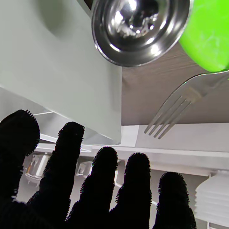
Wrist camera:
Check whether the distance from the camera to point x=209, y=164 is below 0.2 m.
no
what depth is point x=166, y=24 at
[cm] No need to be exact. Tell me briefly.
From where the picture was taken, point x=166, y=24 is about 7 cm away.
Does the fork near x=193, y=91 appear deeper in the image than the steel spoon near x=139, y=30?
yes
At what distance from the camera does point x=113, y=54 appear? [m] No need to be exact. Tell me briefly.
From where the picture was taken, point x=113, y=54 is about 0.07 m away.
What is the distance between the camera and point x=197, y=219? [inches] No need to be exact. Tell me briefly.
The range from the camera to point x=197, y=219 is 12 in.
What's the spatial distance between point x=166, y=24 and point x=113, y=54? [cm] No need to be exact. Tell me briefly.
The distance from point x=166, y=24 to point x=113, y=54 is 2 cm.
